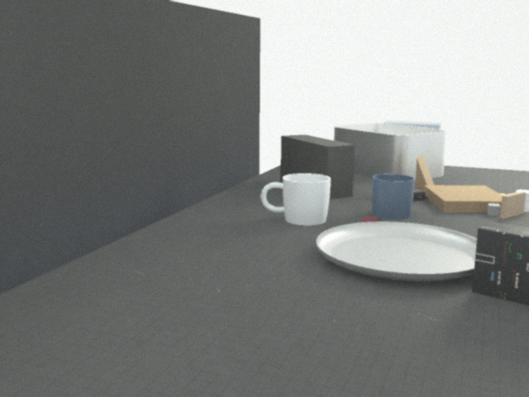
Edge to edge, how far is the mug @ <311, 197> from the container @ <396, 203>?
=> 0.094 meters
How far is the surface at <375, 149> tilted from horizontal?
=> 90°
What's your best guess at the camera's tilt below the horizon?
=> 13°
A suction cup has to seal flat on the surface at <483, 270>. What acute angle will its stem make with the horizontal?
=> 0°
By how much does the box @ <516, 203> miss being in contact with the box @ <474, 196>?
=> 0.006 meters
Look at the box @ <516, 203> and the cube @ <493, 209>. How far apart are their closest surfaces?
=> 0.006 meters
